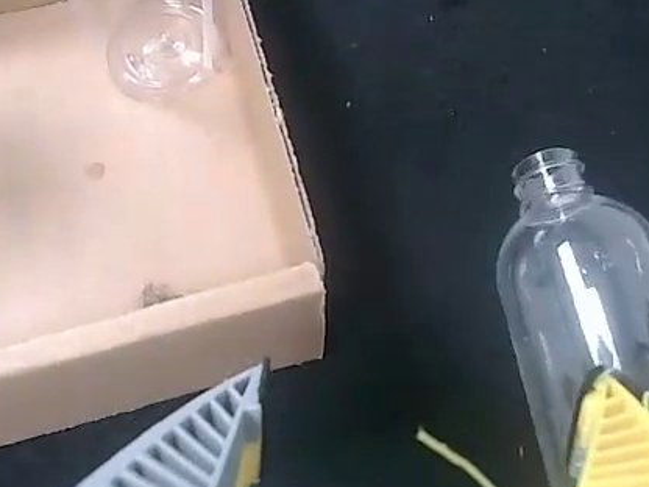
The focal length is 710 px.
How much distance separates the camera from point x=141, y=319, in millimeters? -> 150 mm
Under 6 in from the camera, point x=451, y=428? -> no
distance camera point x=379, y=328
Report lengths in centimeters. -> 20 cm
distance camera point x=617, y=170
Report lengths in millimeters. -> 217 mm
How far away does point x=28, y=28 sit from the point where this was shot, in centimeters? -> 25 cm
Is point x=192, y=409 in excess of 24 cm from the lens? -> no
